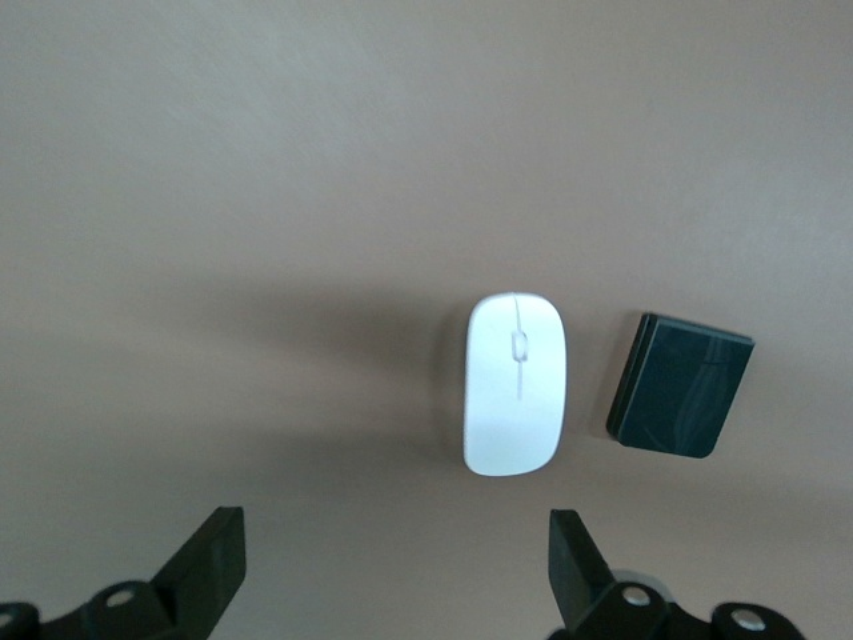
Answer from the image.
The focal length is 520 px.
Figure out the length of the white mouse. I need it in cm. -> 11.2 centimeters
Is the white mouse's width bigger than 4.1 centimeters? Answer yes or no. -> yes
